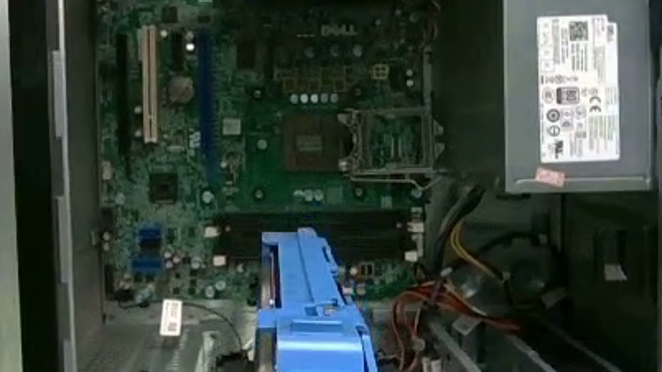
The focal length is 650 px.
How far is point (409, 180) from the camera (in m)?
0.486
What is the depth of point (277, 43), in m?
0.486
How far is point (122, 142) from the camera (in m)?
0.487
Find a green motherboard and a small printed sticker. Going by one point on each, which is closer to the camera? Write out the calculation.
Green motherboard: pixel (267, 107), depth ≈ 48.9 cm
Small printed sticker: pixel (545, 176), depth ≈ 34.5 cm
Comparison: 34.5 < 48.9
Closer to the camera: small printed sticker
